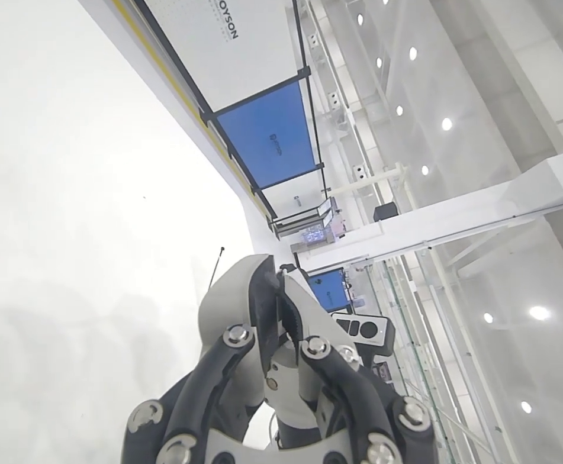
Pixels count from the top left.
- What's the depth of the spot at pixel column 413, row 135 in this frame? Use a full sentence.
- The spot at pixel column 413, row 135 lies at roughly 190.6 in from the camera.
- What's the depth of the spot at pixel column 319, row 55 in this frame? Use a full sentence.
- The spot at pixel column 319, row 55 lies at roughly 216.7 in from the camera.
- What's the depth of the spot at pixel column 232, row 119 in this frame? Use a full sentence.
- The spot at pixel column 232, row 119 lies at roughly 99.4 in from the camera.
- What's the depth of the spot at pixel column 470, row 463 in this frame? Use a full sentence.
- The spot at pixel column 470, row 463 lies at roughly 153.9 in from the camera.
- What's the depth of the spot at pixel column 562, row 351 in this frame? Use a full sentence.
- The spot at pixel column 562, row 351 lies at roughly 105.9 in from the camera.
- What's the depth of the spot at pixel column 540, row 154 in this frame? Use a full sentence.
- The spot at pixel column 540, row 154 lies at roughly 114.3 in from the camera.
